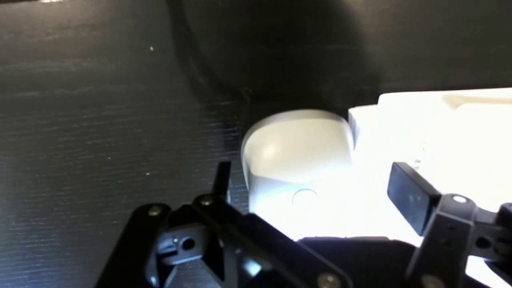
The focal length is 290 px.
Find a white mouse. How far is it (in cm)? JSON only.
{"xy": [297, 144], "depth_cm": 14.4}
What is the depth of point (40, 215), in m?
0.191
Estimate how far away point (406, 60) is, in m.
0.153
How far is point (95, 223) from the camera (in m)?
0.194
